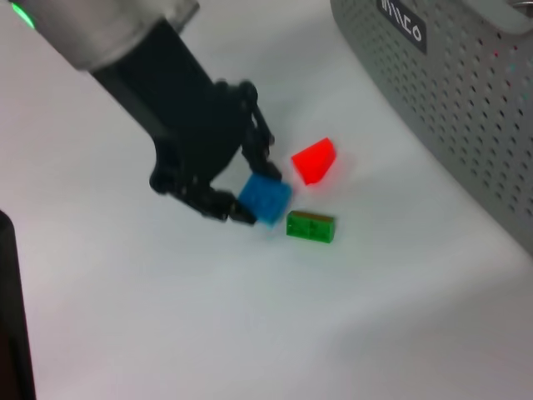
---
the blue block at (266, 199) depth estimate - 34.9 centimeters
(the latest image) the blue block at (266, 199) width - 3.3 centimeters
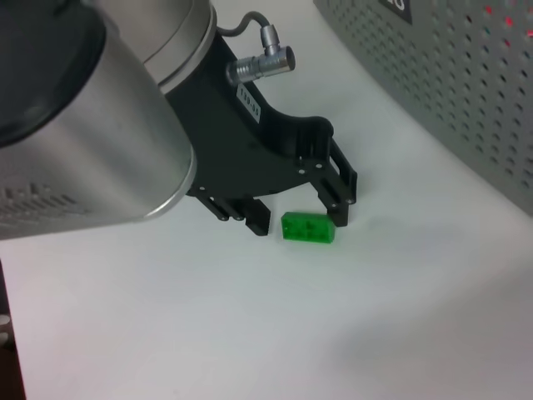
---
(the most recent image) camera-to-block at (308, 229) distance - 31.5 centimeters
